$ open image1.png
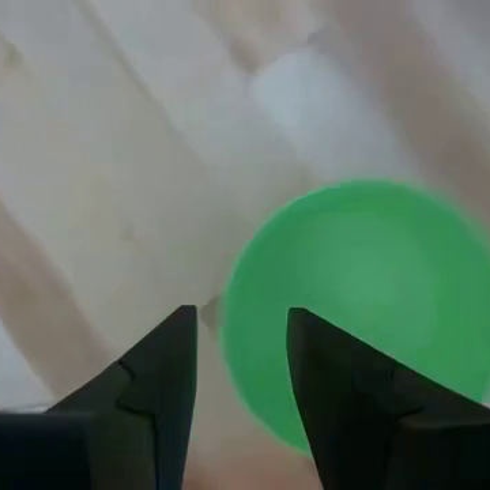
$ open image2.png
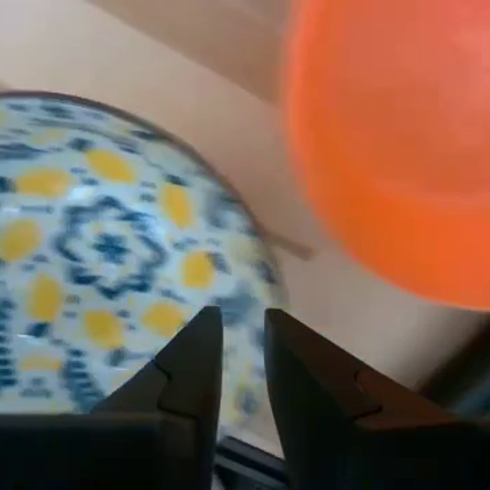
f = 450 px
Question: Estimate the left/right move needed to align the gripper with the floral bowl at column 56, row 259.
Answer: left: 6.3cm

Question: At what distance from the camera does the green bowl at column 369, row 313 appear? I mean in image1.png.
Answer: approximately 20.7cm

